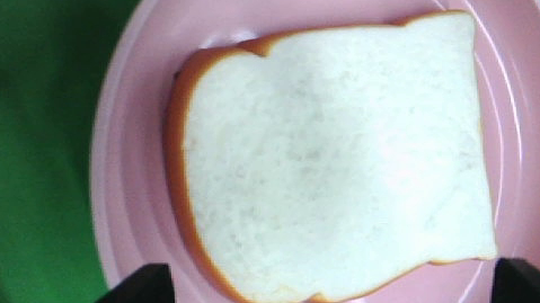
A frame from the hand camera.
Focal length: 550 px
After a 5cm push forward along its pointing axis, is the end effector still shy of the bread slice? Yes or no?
Yes.
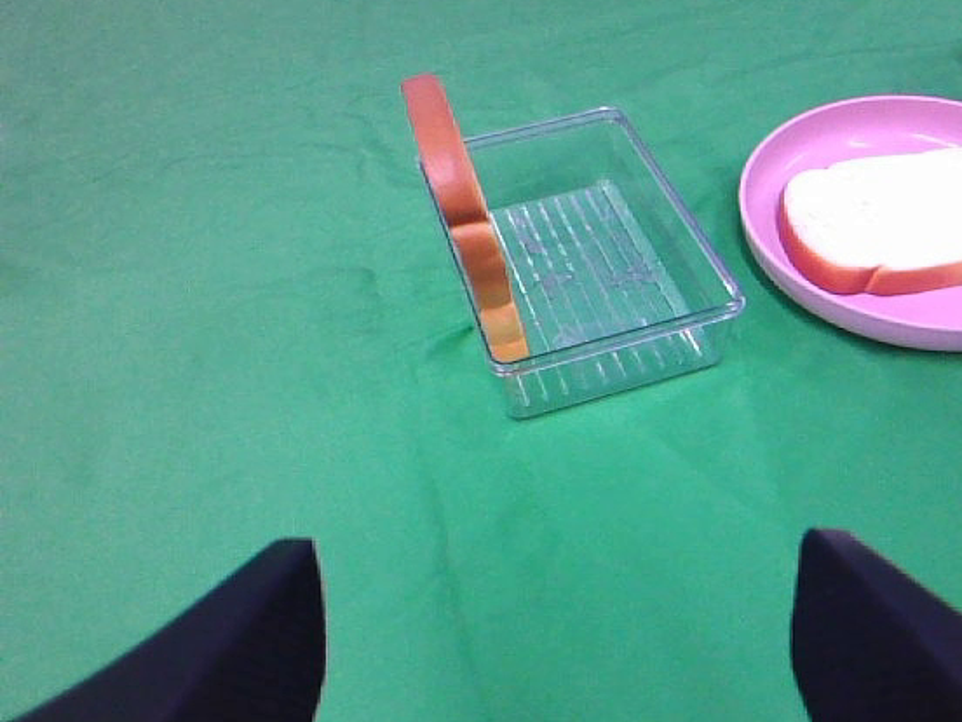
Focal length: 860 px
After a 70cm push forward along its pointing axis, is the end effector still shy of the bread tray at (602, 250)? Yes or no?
No.
